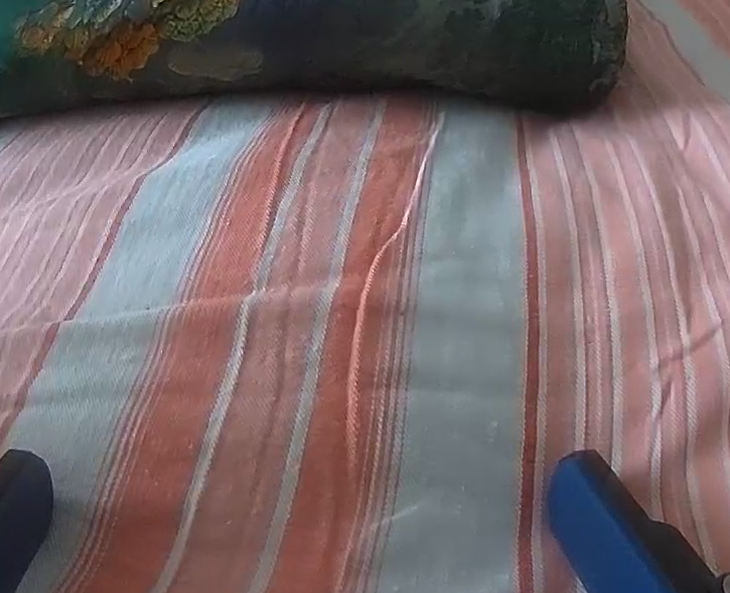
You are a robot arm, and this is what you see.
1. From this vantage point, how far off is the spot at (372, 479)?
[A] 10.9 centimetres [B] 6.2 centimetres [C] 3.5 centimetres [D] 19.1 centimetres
A
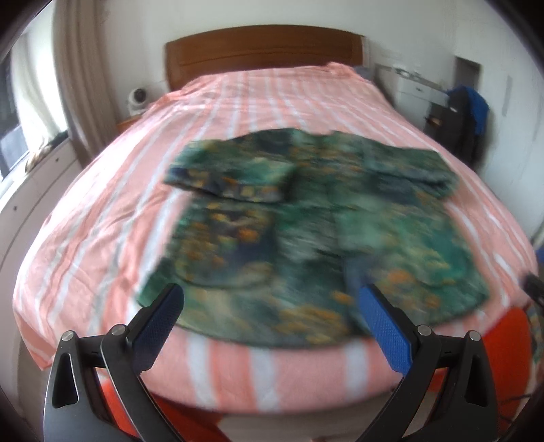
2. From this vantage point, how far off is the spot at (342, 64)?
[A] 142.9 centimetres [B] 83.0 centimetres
A
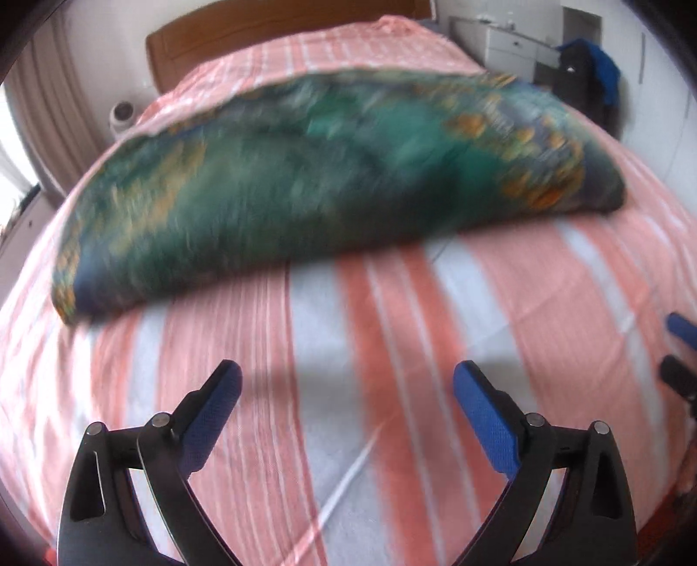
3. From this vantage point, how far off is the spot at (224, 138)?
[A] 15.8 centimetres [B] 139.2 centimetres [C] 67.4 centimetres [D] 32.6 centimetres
A
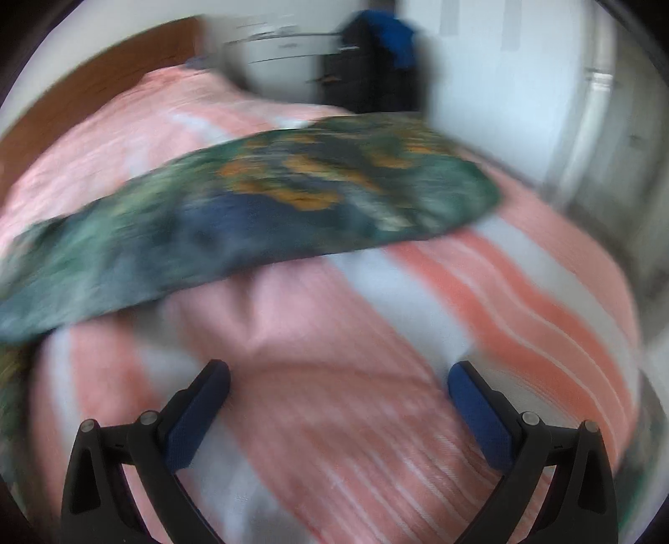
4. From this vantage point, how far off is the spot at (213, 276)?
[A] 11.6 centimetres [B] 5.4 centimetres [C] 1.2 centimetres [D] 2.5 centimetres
A
